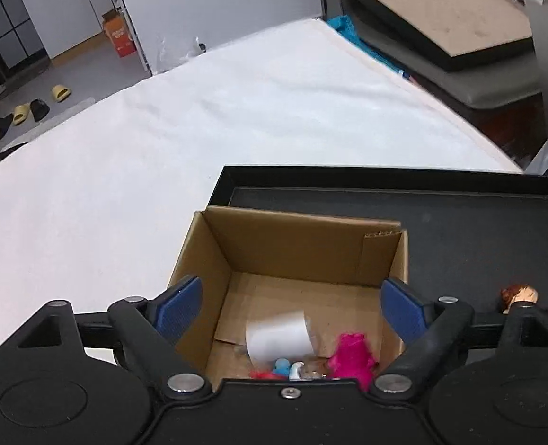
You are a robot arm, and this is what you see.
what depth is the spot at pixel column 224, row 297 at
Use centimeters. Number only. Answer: 30.8
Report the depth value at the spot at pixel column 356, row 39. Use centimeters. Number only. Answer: 61.1
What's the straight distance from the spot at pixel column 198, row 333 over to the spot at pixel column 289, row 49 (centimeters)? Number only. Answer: 51.1
